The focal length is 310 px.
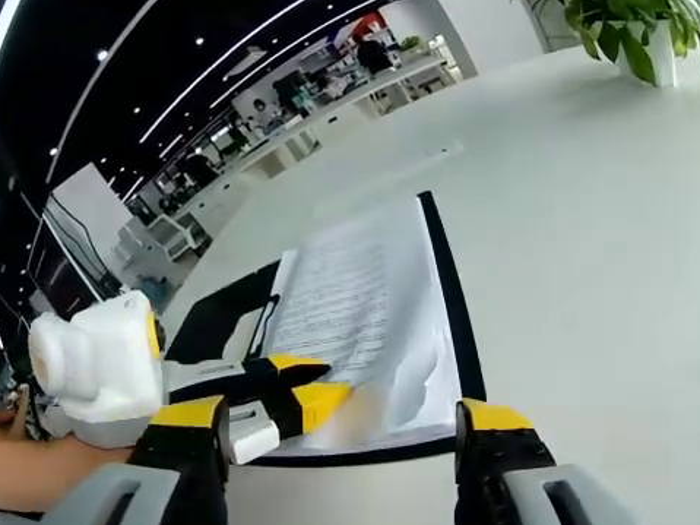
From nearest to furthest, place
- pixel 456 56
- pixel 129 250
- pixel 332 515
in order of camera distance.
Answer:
1. pixel 332 515
2. pixel 456 56
3. pixel 129 250

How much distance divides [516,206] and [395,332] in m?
0.178

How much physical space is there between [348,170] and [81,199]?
4605mm

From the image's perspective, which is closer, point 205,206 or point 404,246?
point 404,246

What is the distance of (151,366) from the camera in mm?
121

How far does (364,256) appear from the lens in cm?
34.0

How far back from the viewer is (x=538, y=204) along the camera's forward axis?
0.850ft

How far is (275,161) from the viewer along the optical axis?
317.0 centimetres

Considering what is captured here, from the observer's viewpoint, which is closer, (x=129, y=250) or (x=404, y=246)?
(x=404, y=246)

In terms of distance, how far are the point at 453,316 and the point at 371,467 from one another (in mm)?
123

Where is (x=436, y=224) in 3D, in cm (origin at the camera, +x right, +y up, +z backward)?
(9.4, 4.2, -32.6)

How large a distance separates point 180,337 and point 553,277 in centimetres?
55.5

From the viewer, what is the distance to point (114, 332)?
0.114 metres

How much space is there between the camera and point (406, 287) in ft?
0.868

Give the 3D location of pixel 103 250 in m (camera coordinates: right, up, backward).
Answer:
(-3.342, 0.188, -3.209)

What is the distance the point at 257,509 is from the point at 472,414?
172 mm

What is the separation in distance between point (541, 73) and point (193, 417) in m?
0.909

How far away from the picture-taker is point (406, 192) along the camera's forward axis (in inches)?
16.77

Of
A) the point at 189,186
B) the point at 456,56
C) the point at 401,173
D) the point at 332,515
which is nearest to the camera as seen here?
the point at 332,515

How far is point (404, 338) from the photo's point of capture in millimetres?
218

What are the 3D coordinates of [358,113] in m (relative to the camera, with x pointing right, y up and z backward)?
(0.077, 1.148, -2.184)

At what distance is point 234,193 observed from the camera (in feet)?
8.395

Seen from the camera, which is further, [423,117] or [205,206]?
[205,206]
